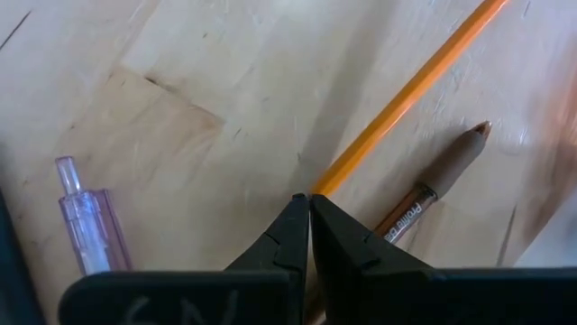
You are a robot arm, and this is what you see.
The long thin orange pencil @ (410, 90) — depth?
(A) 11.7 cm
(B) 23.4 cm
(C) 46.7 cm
A
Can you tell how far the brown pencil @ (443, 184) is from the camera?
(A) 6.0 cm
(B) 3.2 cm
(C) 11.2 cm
C
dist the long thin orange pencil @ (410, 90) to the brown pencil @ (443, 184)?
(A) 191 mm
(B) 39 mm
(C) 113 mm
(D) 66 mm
B
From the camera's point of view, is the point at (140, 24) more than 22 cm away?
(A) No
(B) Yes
A
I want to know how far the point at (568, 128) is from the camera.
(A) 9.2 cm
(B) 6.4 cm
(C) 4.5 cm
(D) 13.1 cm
D
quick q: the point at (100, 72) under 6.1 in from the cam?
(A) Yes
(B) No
A
